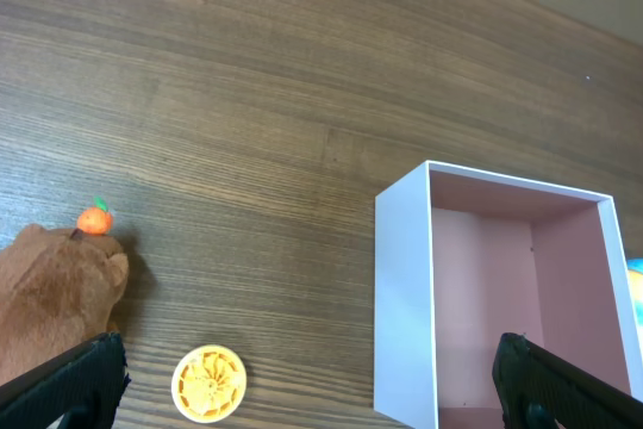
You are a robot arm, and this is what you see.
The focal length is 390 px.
Question: How far should you strafe to line up with the yellow disc at (x=208, y=383), in centimetres? Tell me briefly.
Answer: 7.2 cm left.

Question: How far should I advance the hand so its fingertips are level with the brown plush toy, in centimetres? Tell me briefly.
Answer: About 9.6 cm, forward only.

Question: Robot, how far forward along the gripper's pointing direction is the yellow disc at (x=208, y=383) from your fingertips, in centimetres? Tell me briefly.
Answer: Roughly 12.0 cm ahead of the tips.

Question: How much higher or lower than the tool line is the yellow disc at (x=208, y=383), as seen by the wrist camera, in centimetres? Tell me briefly.
Answer: About 15.2 cm down.

Question: how far left or right do the fingers have to go to be in line with the brown plush toy
In centimetres, please. Tell me briefly.
Answer: Probably 14.7 cm left.

